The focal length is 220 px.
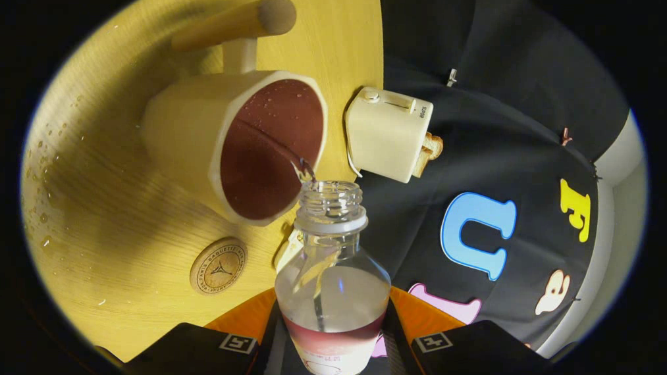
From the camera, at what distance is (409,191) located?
2.196 feet

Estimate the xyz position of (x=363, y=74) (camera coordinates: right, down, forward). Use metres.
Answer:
(0.065, -0.288, 0.414)

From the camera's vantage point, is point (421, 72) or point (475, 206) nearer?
point (475, 206)

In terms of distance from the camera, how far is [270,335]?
0.074 meters

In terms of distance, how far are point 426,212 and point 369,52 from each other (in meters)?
0.546

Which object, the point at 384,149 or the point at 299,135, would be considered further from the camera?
the point at 384,149

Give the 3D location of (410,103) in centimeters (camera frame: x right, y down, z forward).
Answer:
(13.8, -17.6, 34.7)

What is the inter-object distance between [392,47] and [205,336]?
114.4 cm

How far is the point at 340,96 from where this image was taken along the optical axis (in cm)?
36.4

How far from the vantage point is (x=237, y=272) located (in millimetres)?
242

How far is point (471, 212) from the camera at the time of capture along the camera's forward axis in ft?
1.993

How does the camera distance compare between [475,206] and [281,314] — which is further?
[475,206]

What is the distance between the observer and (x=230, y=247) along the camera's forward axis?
8.57 inches

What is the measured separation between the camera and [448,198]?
63.9 cm

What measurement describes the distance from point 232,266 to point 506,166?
0.938 metres

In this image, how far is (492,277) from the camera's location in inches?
19.84

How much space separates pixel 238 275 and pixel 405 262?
0.491 metres

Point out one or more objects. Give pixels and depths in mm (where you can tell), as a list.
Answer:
- cup [240,142]
- table [108,214]
- bottle [332,280]: 90 mm
